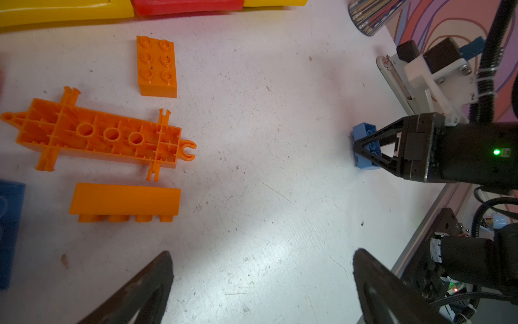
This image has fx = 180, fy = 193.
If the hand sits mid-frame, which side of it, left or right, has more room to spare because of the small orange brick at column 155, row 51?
right
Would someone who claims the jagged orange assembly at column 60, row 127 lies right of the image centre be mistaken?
yes
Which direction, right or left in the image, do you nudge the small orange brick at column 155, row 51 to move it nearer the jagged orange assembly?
left
